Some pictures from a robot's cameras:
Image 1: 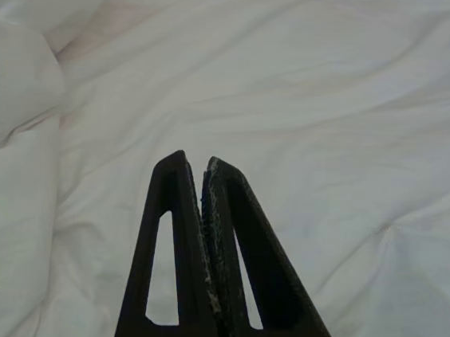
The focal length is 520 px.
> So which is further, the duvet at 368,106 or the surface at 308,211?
The duvet at 368,106.
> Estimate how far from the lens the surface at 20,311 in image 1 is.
323 millimetres.
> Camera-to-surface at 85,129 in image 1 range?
438 millimetres.
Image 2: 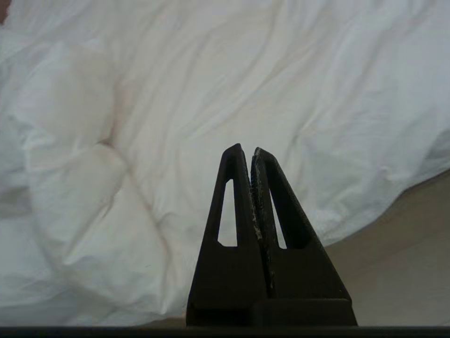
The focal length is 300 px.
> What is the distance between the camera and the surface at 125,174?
477 millimetres.
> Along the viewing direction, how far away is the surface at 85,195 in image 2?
405 millimetres.
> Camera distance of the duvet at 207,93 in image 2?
533 millimetres.
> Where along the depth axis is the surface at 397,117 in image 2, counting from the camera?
428 millimetres.
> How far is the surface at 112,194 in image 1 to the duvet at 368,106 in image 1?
240 millimetres.
